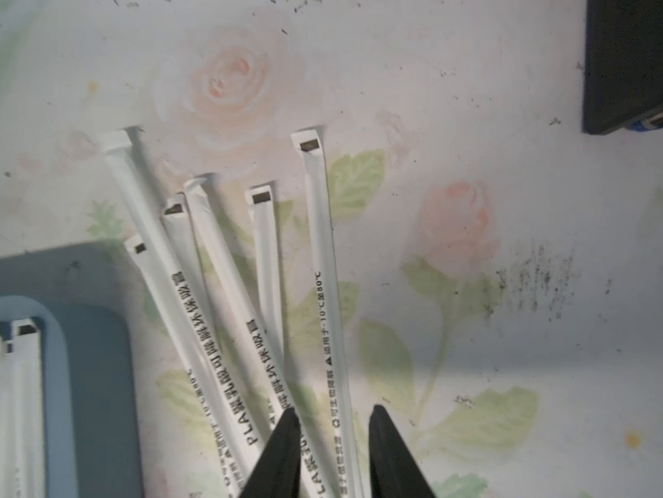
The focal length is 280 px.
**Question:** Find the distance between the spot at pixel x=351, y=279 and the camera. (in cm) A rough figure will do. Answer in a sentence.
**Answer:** The spot at pixel x=351, y=279 sits about 16 cm away.

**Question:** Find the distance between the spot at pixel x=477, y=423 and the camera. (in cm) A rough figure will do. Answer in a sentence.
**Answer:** The spot at pixel x=477, y=423 sits about 15 cm away.

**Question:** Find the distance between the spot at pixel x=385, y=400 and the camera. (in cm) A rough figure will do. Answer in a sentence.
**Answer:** The spot at pixel x=385, y=400 sits about 15 cm away.

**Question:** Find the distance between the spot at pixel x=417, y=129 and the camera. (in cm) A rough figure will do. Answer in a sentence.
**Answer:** The spot at pixel x=417, y=129 sits about 17 cm away.

